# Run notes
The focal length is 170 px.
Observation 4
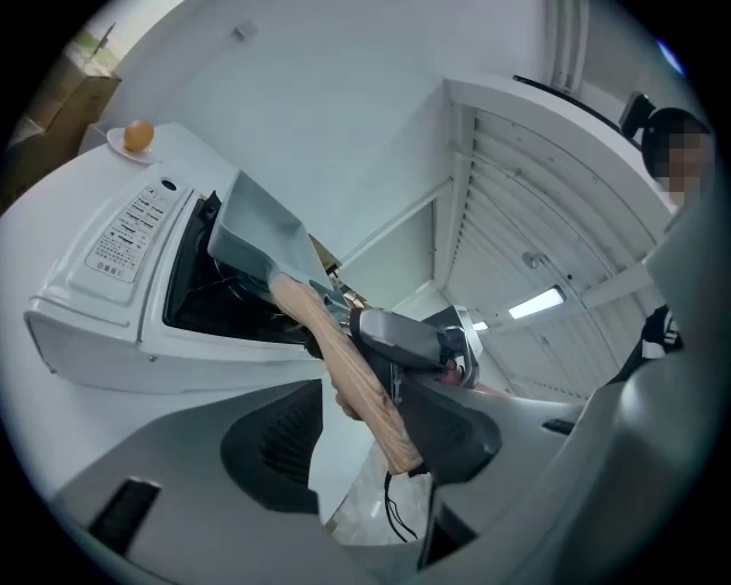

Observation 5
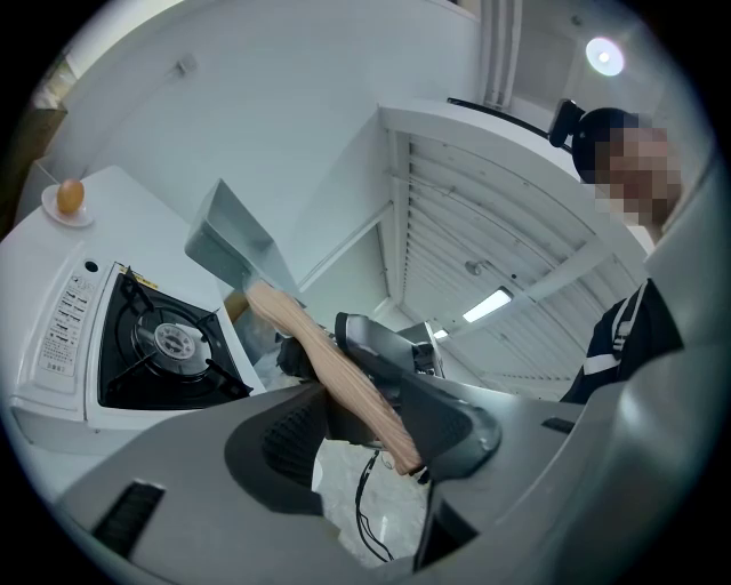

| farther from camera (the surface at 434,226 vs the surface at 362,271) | The surface at 362,271 |
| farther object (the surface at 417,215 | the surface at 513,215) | The surface at 417,215 |
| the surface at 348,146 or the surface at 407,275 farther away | The surface at 407,275 |
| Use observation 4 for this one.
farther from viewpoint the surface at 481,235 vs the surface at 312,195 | The surface at 481,235 |
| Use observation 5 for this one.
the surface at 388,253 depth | 3.21 m |
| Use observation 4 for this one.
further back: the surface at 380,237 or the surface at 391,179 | The surface at 380,237 |
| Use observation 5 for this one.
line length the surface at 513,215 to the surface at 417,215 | 1.28 m |
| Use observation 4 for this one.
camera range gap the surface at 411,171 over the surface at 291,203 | 0.30 m |
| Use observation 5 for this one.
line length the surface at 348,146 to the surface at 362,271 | 2.12 m |
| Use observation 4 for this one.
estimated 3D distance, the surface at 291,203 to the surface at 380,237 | 1.06 m |
